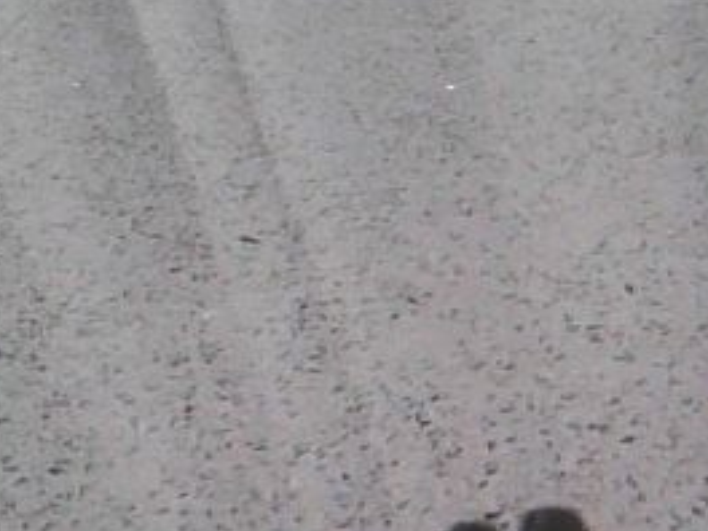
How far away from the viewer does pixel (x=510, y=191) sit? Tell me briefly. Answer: Somewhere near 342 mm.
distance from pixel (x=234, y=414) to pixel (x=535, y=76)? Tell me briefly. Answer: Around 175 mm.
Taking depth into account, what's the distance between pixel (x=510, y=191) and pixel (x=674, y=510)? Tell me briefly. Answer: ~131 mm
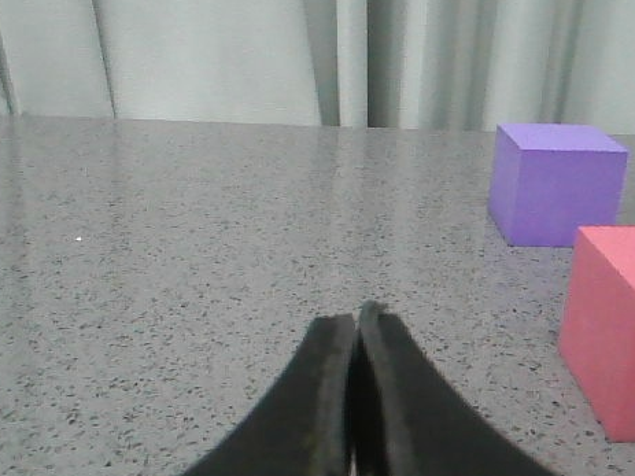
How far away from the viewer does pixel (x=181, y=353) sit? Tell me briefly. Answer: Somewhere near 292 mm.
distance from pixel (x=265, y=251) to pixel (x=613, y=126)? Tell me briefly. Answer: Around 418 mm.
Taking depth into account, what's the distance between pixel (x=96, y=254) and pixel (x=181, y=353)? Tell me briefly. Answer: ~117 mm
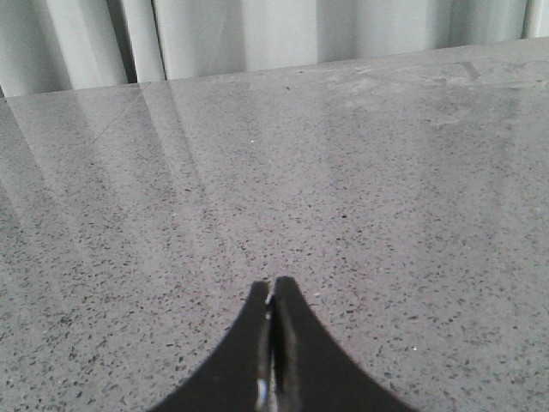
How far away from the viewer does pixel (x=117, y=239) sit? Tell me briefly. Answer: Somewhere near 290 mm.
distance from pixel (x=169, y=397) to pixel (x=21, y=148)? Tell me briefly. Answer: Around 504 mm.
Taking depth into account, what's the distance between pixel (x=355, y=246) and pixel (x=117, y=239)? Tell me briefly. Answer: ~161 mm
